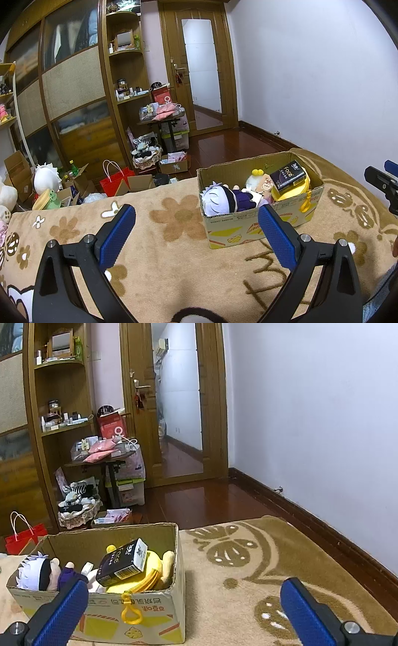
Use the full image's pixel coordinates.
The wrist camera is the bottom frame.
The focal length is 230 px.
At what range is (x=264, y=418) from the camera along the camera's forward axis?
1.650 meters

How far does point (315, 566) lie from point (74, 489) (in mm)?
1401

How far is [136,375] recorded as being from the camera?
5.690ft

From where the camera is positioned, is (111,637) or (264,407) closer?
(111,637)

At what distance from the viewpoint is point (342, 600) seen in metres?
0.298

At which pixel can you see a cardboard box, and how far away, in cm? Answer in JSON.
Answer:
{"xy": [119, 622], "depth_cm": 22.6}

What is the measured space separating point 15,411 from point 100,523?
2.968 feet

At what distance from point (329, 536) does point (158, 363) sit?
6.152ft

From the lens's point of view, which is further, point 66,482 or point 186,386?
point 186,386

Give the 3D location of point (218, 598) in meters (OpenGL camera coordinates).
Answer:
(0.033, -0.176, -0.325)

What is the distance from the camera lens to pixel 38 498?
125.0 centimetres

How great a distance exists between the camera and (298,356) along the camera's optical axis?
1157 mm

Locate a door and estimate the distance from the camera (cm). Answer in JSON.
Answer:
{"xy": [178, 390], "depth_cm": 194.7}

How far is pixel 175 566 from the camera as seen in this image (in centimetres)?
24.7

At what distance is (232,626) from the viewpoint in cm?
27.2

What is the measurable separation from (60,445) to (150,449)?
0.815 meters

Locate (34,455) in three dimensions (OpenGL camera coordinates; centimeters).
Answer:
(-99.3, 21.1, -112.4)

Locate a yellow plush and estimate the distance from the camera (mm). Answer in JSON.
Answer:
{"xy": [148, 571], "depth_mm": 246}

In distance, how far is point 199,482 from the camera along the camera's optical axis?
2227mm

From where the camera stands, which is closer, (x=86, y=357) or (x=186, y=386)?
(x=86, y=357)

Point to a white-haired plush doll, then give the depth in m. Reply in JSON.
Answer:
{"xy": [37, 570], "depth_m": 0.245}

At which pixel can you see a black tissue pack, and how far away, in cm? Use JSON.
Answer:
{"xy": [121, 563], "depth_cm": 23.8}
